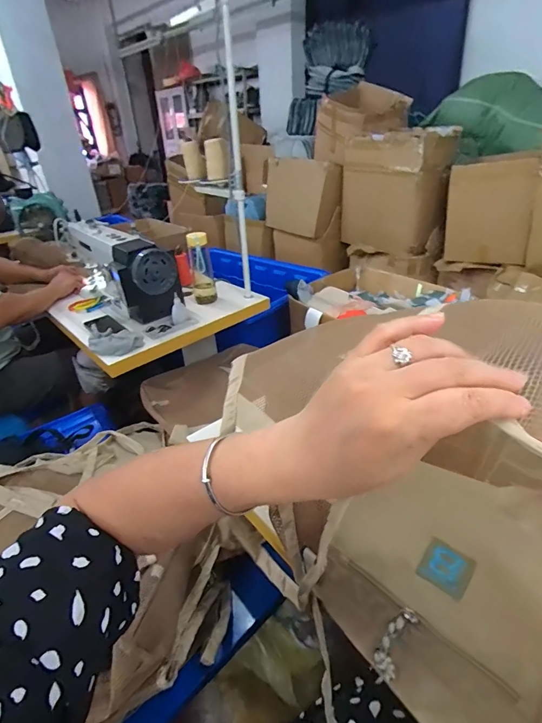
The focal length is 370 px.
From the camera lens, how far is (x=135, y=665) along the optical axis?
1.587 feet

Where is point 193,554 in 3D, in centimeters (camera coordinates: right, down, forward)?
(-13.3, 33.1, 64.1)

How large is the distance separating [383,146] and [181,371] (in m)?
2.045

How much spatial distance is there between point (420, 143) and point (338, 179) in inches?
23.79

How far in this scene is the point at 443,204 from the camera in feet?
7.586

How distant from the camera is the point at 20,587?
0.241 m

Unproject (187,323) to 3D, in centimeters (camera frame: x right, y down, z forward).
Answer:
(-24.1, -11.1, 108.6)

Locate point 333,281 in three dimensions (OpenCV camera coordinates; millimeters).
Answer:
(273, -349, 1640)

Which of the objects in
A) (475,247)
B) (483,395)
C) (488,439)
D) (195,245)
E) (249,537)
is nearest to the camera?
(483,395)

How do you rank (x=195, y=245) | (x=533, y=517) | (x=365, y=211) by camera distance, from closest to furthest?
(x=533, y=517) → (x=195, y=245) → (x=365, y=211)

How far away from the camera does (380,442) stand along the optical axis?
19.2 cm

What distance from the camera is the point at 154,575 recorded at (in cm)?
56.2

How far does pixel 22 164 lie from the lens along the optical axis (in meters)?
2.170

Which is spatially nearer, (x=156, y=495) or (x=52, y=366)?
(x=156, y=495)

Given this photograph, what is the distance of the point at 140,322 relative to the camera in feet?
3.555

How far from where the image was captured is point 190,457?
31.8cm

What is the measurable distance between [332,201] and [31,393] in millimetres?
2290

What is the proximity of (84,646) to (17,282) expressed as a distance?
1610 millimetres

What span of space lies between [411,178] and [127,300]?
6.445 feet

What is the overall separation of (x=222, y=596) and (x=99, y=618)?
17.72 inches

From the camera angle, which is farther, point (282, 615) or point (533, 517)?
point (282, 615)

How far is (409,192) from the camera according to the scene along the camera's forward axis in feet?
7.556

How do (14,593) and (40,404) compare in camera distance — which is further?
(40,404)
